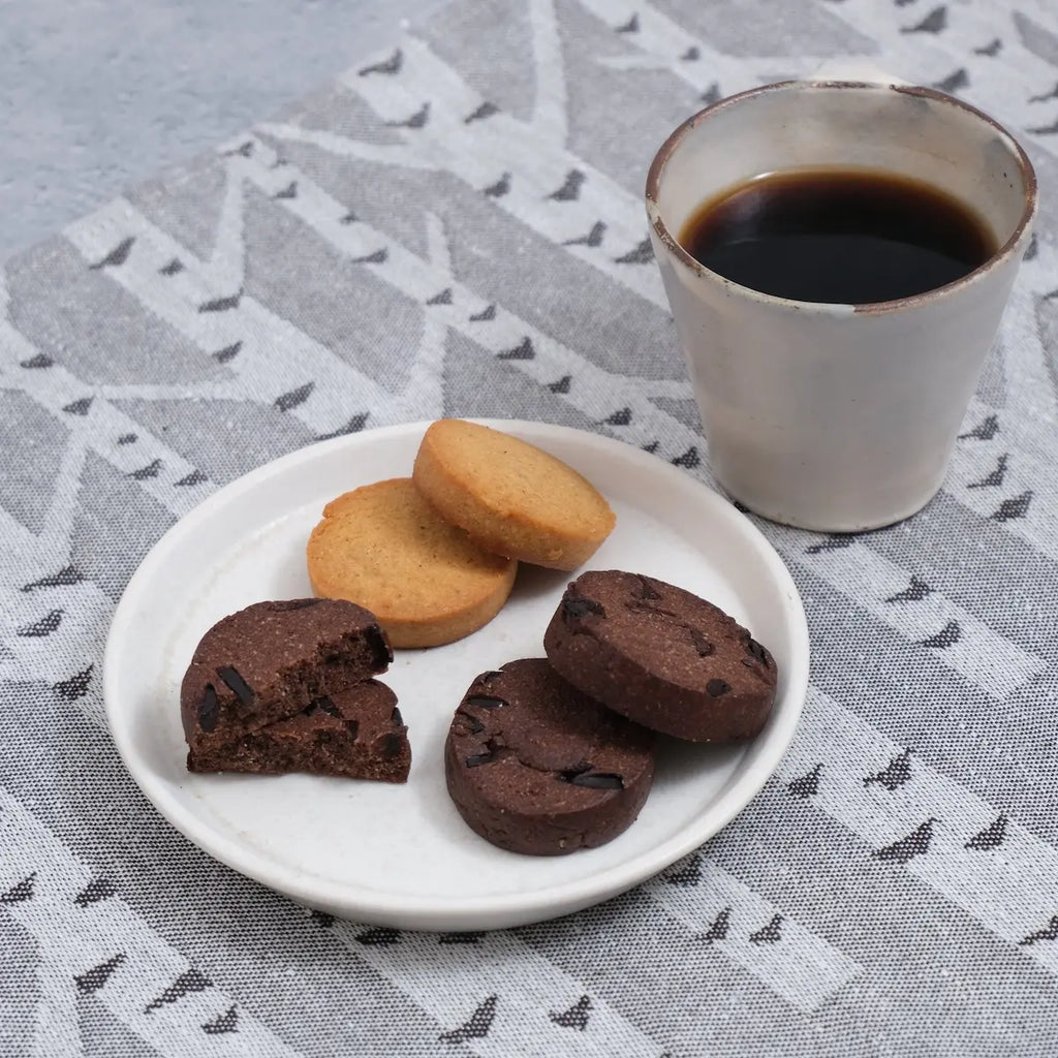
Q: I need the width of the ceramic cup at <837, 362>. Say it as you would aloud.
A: Eight centimetres.
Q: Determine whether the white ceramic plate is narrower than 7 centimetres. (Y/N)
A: N.
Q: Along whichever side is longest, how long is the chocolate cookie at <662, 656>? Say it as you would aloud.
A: Five centimetres.
